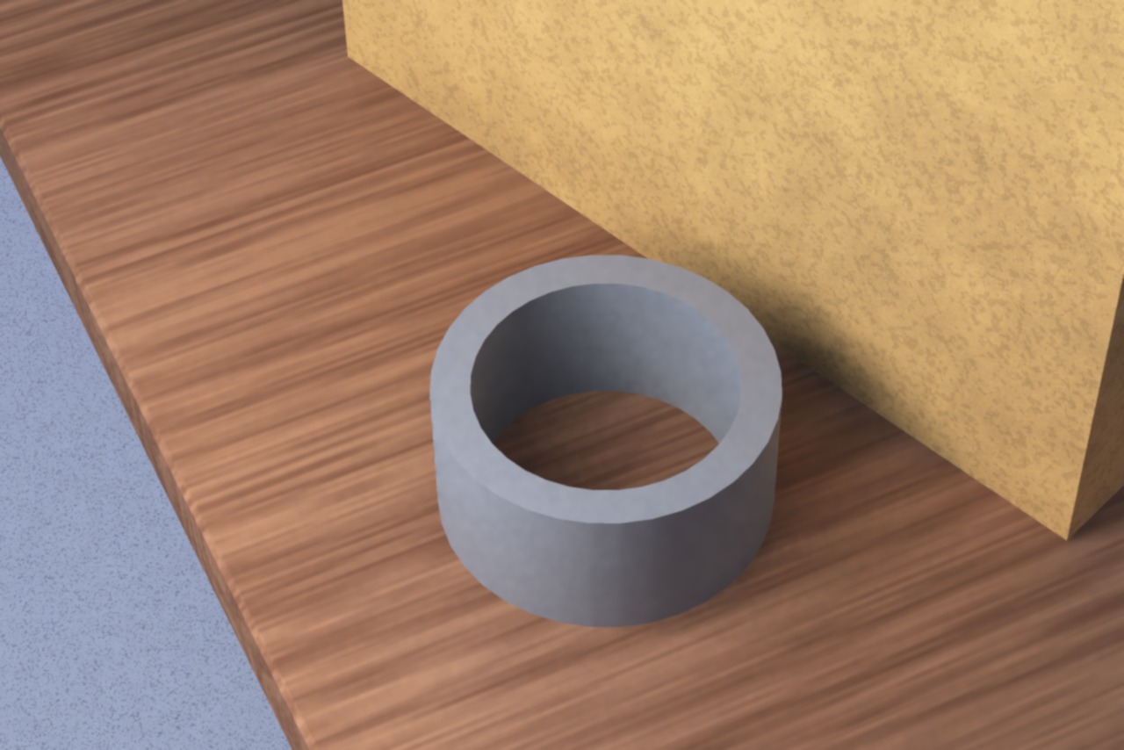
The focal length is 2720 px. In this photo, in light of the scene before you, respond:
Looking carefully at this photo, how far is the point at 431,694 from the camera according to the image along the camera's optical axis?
29.62 inches

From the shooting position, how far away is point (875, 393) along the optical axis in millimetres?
811

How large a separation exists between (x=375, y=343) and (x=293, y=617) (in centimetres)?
10.4

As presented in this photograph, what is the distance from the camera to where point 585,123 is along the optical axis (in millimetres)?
839

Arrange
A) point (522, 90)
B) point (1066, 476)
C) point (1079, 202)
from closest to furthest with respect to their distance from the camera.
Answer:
point (1079, 202) → point (1066, 476) → point (522, 90)

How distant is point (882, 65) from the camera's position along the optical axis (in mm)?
719

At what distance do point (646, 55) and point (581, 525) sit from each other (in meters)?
0.15

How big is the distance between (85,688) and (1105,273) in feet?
2.94

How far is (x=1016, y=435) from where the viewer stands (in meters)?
0.77

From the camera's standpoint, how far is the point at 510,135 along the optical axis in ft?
2.87

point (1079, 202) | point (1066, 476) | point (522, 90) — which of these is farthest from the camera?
point (522, 90)

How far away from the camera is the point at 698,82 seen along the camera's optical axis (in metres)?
0.78

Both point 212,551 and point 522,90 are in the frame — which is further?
point 522,90

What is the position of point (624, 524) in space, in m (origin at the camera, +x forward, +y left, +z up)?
(0.730, -0.017, -0.040)

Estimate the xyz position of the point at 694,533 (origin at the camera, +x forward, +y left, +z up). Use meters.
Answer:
(0.743, -0.036, -0.043)

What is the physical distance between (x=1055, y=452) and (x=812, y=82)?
12.5 centimetres

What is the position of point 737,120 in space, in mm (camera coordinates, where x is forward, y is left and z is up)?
(780, -50, 73)

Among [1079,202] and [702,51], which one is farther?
[702,51]

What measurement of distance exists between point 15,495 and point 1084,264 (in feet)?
3.20

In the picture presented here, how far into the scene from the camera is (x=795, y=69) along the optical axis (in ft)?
2.45

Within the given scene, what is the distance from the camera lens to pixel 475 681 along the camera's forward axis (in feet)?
2.48

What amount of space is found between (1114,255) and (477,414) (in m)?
0.19
